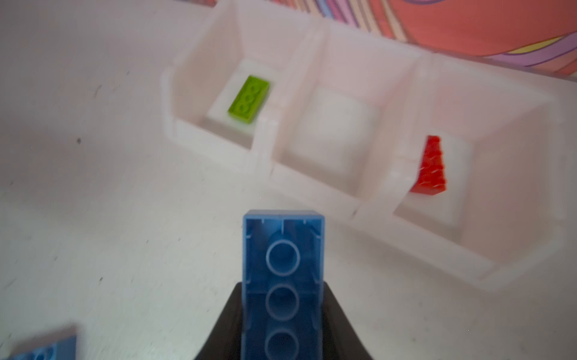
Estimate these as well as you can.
For this image, is the camera closer to the blue brick seen at column 283, row 249 or not, when compared with the red brick seen at column 431, row 166? -> yes
Is it the case that the green brick seen at column 248, row 99 lies farther from the camera than the surface at column 366, row 53? -> yes
What's the camera's distance to the surface at column 500, row 27? Answer in a sentence. -> It's about 30.0 cm away.
Please report the distance between the lens and the surface at column 349, row 205. Answer in a sentence. -> Its depth is about 19.6 cm.
distance from camera to the surface at column 381, row 328? Tell me briefly. -> About 19.9 cm.
